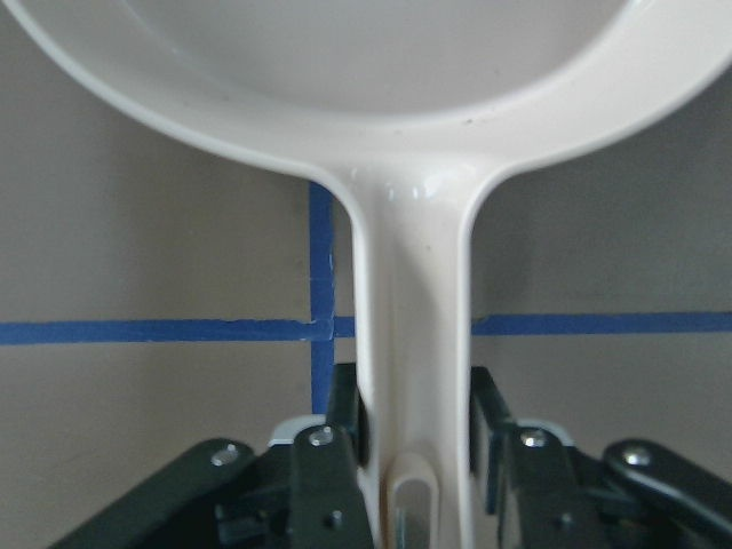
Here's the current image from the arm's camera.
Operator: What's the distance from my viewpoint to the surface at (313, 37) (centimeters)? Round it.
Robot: 18 centimeters
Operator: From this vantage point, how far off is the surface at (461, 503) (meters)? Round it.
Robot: 0.14 meters
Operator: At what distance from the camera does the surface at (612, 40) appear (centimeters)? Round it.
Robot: 17 centimeters
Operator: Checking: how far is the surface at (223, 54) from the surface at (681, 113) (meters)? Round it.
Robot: 0.17 meters
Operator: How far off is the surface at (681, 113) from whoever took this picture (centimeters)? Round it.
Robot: 20 centimeters
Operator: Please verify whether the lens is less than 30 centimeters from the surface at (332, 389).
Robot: Yes
